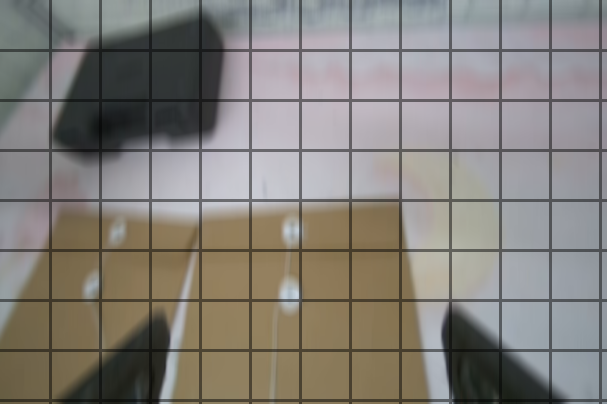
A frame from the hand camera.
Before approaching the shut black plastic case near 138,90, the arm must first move 23.1 cm to the left and 0.2 cm up.
